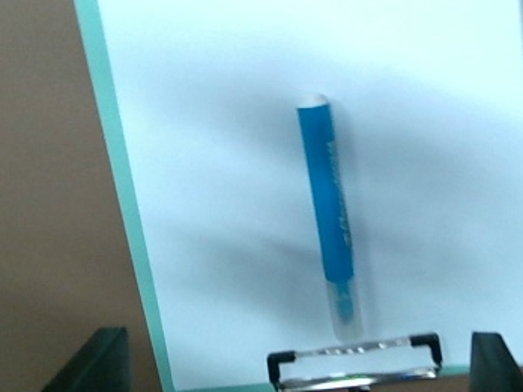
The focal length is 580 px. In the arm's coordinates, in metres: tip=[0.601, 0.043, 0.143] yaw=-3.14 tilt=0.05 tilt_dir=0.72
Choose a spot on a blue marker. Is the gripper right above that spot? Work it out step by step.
Blue marker: pixel (314, 113)
Going straight down, the gripper lands at: (330, 212)
Error right in the image ≈ -0.007 m
Error up in the image ≈ 0.051 m
Image right, in the arm's axes = (cos(yaw), sin(yaw)) = (cos(-3.14), sin(-3.14)) = (-1.000, -0.002)
Image up, in the arm's axes = (-sin(yaw), cos(yaw)) = (0.002, -1.000)
Move = error right × image right + error up × image up = -0.007 × (-1.000, -0.002) + 0.051 × (0.002, -1.000) = (0.007, -0.051) m
New position = tip + move = (0.601, 0.043) + (0.007, -0.051) = (0.608, -0.008) m
Distance to move = √(0.007² + (-0.051)²) = 0.051 m
Lined up (within 0.02 m)? 0.051 ≥ 0.02, so no
